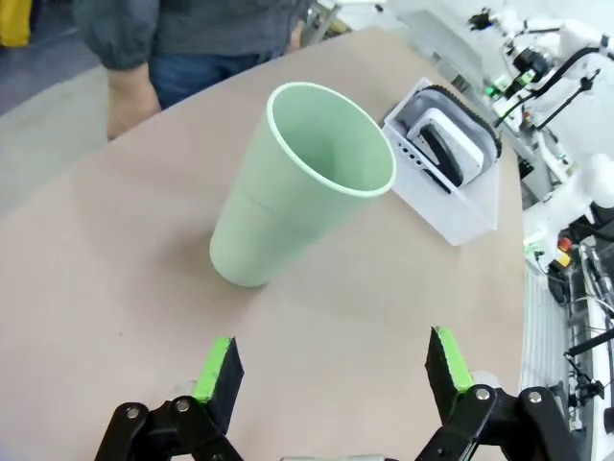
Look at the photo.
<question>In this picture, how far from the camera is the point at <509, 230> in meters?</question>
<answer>0.631 m.</answer>
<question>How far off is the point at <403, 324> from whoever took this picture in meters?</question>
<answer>0.365 m.</answer>
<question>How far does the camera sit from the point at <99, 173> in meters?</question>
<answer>0.274 m.</answer>
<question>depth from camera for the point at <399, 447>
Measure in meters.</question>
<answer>0.286 m.</answer>
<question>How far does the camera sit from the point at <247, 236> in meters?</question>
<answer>0.232 m.</answer>
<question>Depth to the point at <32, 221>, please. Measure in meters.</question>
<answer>0.222 m.</answer>
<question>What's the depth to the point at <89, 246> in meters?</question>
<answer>0.242 m.</answer>
